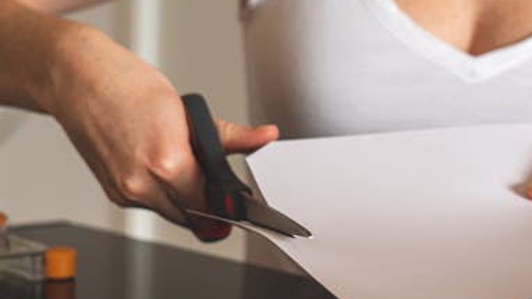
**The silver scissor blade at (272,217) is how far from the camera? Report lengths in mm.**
approx. 1048 mm

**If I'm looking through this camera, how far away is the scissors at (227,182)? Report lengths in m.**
approx. 1.131 m

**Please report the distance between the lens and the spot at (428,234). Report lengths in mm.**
approx. 1040 mm

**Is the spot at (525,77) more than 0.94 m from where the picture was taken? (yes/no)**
yes

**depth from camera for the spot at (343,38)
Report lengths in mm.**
approx. 1588 mm

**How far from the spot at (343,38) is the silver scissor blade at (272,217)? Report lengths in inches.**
approx. 22.6 in

